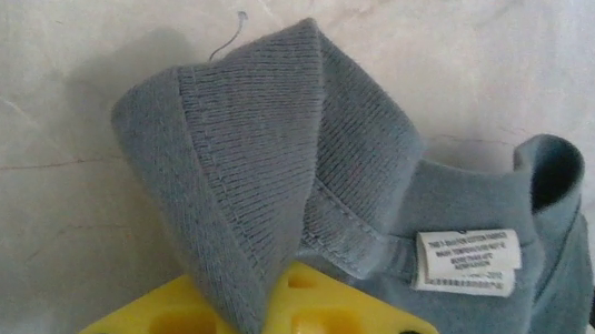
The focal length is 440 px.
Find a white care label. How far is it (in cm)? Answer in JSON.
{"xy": [467, 263], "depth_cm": 11.7}
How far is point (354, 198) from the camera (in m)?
0.087
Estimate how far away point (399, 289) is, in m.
0.114
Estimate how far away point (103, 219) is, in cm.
9.7
